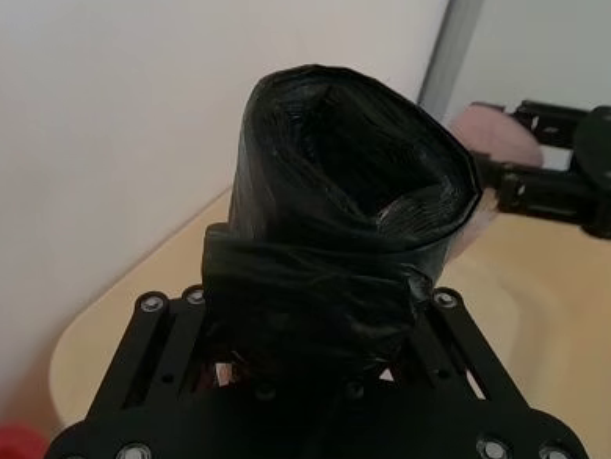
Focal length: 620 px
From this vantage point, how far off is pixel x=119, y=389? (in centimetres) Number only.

12.8

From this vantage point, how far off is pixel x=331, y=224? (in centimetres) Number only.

11.9

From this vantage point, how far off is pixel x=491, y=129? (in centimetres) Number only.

29.0

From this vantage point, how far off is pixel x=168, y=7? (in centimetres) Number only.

26.9

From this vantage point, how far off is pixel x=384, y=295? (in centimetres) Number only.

11.9

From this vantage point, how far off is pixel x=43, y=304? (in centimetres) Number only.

28.4

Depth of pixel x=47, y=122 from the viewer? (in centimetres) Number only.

23.2

